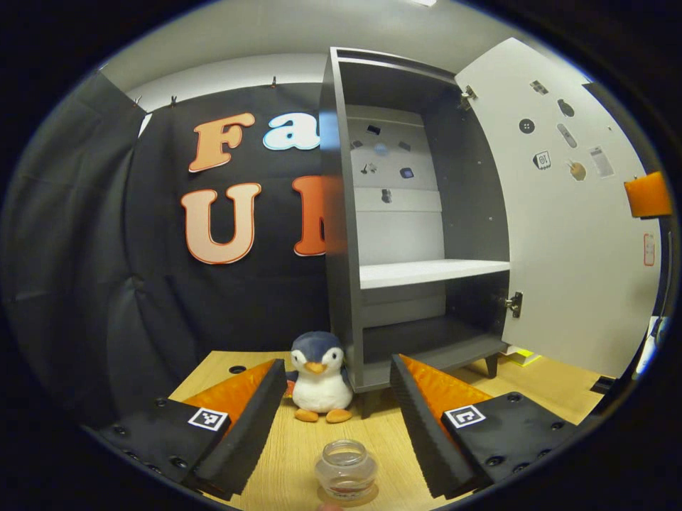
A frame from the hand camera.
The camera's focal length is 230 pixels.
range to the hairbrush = No hairbrush visible.
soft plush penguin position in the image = (x=320, y=376)
